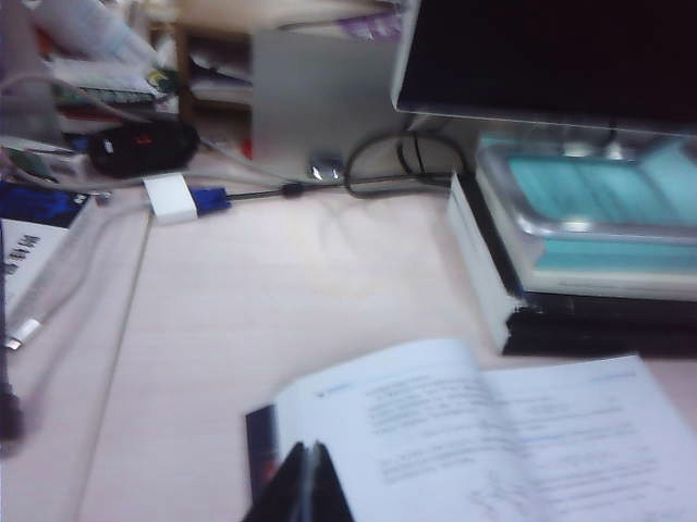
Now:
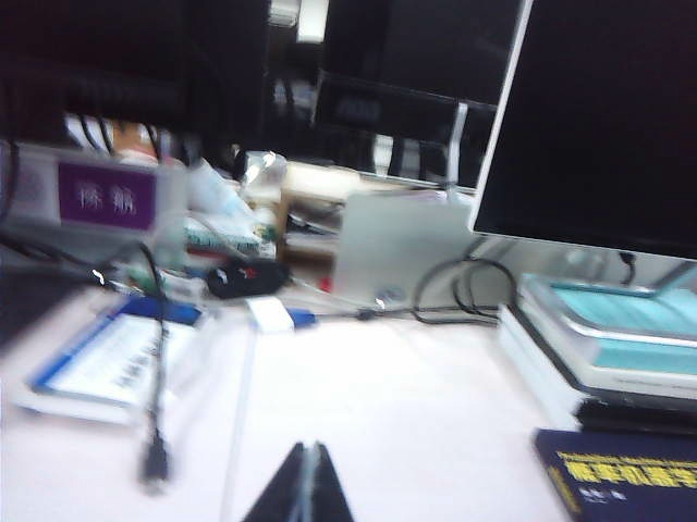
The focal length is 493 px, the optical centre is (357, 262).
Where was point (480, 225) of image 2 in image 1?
[409, 101]
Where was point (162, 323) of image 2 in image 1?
[26, 225]
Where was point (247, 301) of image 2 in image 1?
[144, 180]
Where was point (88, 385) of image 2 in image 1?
out of view
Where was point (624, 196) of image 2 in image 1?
[609, 54]
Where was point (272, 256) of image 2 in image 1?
[174, 112]
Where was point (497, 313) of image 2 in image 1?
[449, 180]
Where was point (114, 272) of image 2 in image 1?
out of view
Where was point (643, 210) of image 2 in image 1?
[631, 73]
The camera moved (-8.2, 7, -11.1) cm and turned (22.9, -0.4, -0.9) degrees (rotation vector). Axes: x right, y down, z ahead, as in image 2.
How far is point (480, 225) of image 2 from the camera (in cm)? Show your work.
In image 1: (409, 101)
Lens distortion: small
Without the rotation = (409, 101) rotated by (-22.9, 0.4, 0.9) degrees = (411, 304)
Parallax in y = 304 − 225 = 79 px
Pixels from centre = 304 − 262 = 42 px
Depth = (focal length × move down − pixels from centre × move ahead) / parallax = (493 × 7 − 42 × (-11.1)) / 79 = (3451 − (-466.2)) / 79 = 3917.2 / 79 = 49.6 cm
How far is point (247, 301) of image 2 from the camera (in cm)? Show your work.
In image 1: (144, 180)
Lens distortion: small
Without the rotation = (144, 180) rotated by (-22.9, 0.4, 0.9) degrees = (145, 376)
Parallax in x = 145 − 247 = -102 px
Pixels from centre = 145 − 357 = -212 px
Depth = (focal length × move right − pixels from centre × move ahead) / parallax = (493 × (-8.2) − (-212) × (-11.1)) / (-102) = (-4042.6 − 2353.2) / (-102) = -6395.8 / (-102) = 62.7 cm
